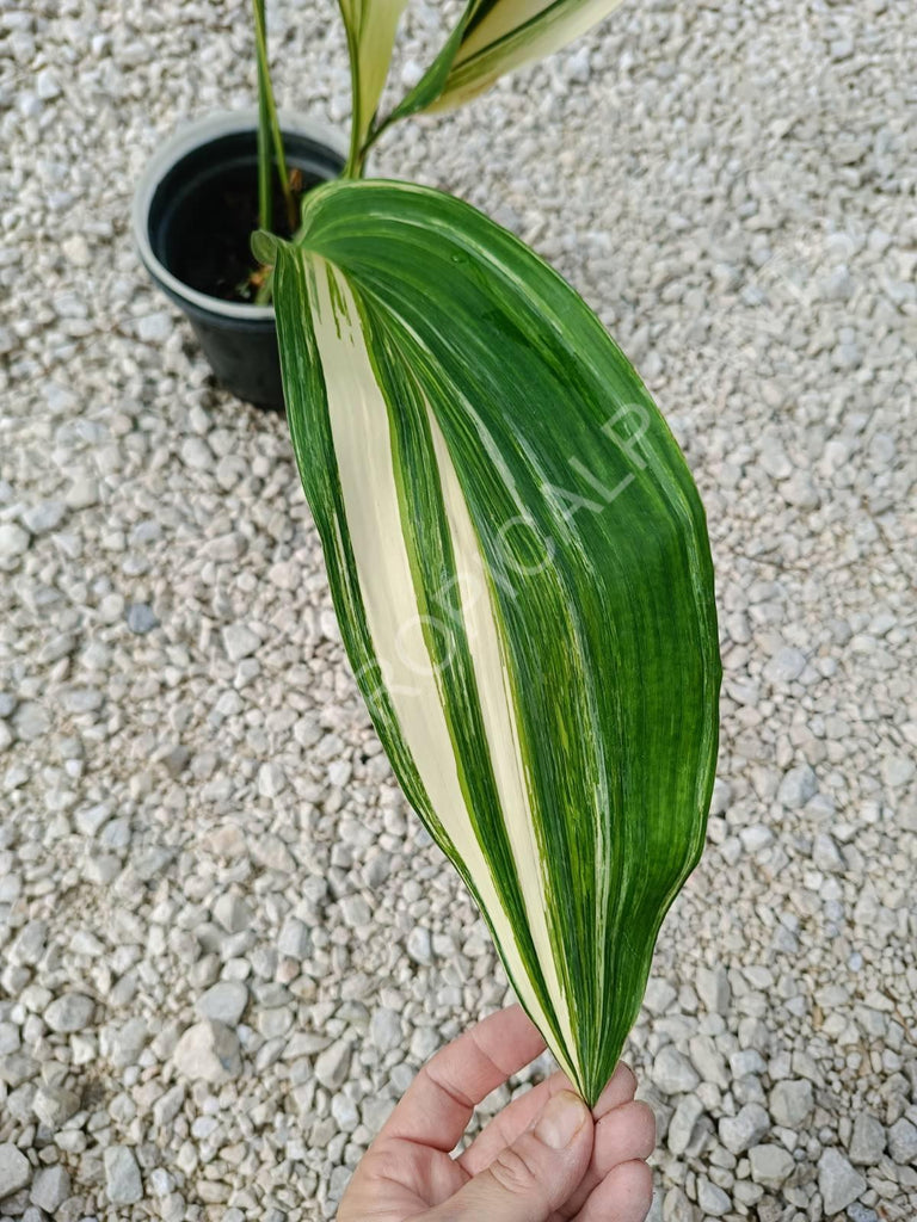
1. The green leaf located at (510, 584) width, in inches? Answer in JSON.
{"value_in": 6.3}
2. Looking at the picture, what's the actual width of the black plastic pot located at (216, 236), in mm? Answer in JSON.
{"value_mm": 134}
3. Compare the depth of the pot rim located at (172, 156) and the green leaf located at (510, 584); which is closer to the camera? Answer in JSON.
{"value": "green leaf"}
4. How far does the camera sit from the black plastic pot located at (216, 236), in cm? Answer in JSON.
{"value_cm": 112.8}
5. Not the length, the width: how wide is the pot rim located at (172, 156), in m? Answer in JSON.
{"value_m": 0.126}
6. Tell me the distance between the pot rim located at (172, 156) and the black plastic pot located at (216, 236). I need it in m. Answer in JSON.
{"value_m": 0.070}
